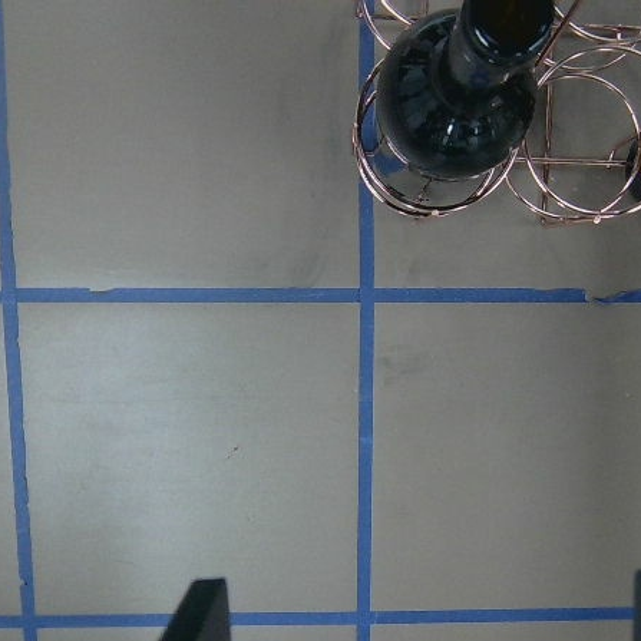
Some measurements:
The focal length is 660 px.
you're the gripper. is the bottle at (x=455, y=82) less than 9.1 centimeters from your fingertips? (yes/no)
No

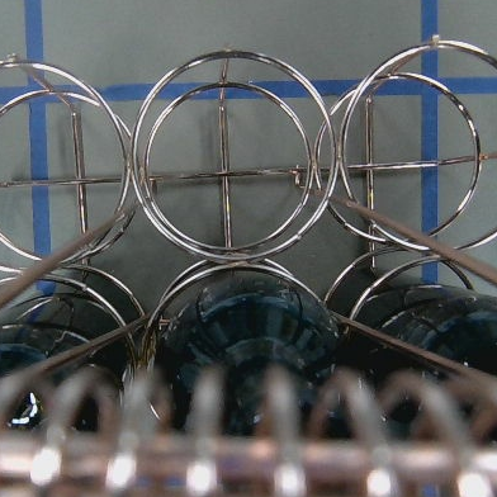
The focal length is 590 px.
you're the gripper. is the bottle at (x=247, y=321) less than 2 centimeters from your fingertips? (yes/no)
No

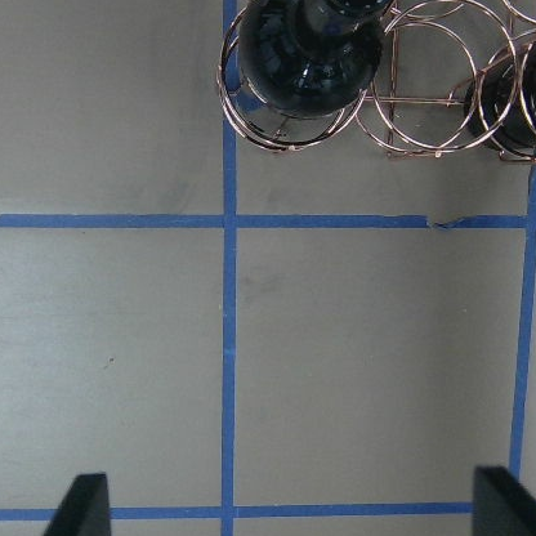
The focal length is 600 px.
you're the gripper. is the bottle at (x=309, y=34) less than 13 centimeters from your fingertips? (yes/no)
No

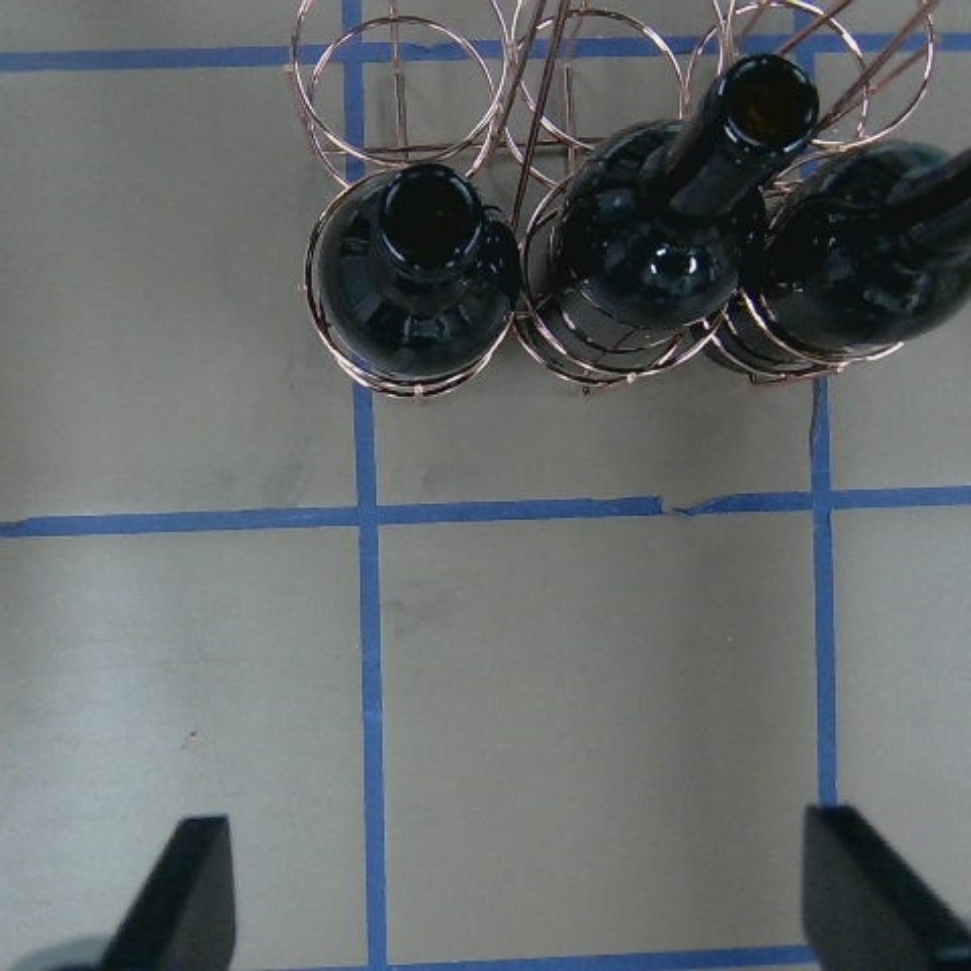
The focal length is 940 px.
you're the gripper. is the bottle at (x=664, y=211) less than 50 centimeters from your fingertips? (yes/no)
Yes

